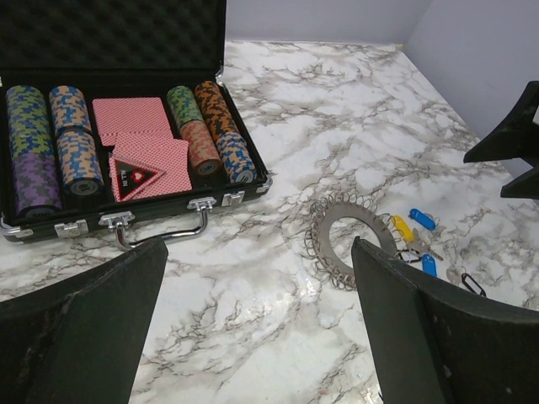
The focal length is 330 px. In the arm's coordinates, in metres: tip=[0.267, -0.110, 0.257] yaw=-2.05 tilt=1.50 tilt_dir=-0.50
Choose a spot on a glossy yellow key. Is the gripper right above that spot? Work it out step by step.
Glossy yellow key: pixel (402, 229)
Going straight down, the gripper lands at: (192, 356)
Gap right in the image ≈ 0.300 m
Gap up in the image ≈ 0.202 m
Image right, in the arm's axes = (cos(yaw), sin(yaw)) = (cos(-2.05), sin(-2.05)) = (-0.461, -0.887)
Image up, in the arm's axes = (-sin(yaw), cos(yaw)) = (0.887, -0.461)
Move = gap right × image right + gap up × image up = 0.300 × (-0.461, -0.887) + 0.202 × (0.887, -0.461) = (0.041, -0.359) m
Goal = tip + move = (0.267, -0.110) + (0.041, -0.359) = (0.308, -0.469) m
Length of the move = √(0.041² + (-0.359)²) = 0.361 m
Lined up (within 0.02 m)? 0.361 ≥ 0.02, so no
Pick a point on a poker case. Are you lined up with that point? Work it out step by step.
Poker case: pixel (107, 48)
Going straight down, the gripper lands at: (192, 356)
Gap right in the image ≈ -0.172 m
Gap up in the image ≈ 0.357 m
Image right, in the arm's axes = (cos(yaw), sin(yaw)) = (cos(-2.05), sin(-2.05)) = (-0.461, -0.887)
Image up, in the arm's axes = (-sin(yaw), cos(yaw)) = (0.887, -0.461)
Move = gap right × image right + gap up × image up = -0.172 × (-0.461, -0.887) + 0.357 × (0.887, -0.461) = (0.396, -0.012) m
Goal = tip + move = (0.267, -0.110) + (0.396, -0.012) = (0.663, -0.122) m
Length of the move = √(0.396² + (-0.012)²) = 0.396 m
Lined up (within 0.02 m)? 0.396 ≥ 0.02, so no
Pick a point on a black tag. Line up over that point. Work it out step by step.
Black tag: pixel (131, 177)
Going straight down, the gripper lands at: (192, 356)
Gap right in the image ≈ -0.102 m
Gap up in the image ≈ 0.190 m
Image right, in the arm's axes = (cos(yaw), sin(yaw)) = (cos(-2.05), sin(-2.05)) = (-0.461, -0.887)
Image up, in the arm's axes = (-sin(yaw), cos(yaw)) = (0.887, -0.461)
Move = gap right × image right + gap up × image up = -0.102 × (-0.461, -0.887) + 0.190 × (0.887, -0.461) = (0.216, 0.003) m
Goal = tip + move = (0.267, -0.110) + (0.216, 0.003) = (0.483, -0.107) m
Length of the move = √(0.216² + 0.003²) = 0.216 m
Already lined up (within 0.02 m)? 0.216 ≥ 0.02, so no
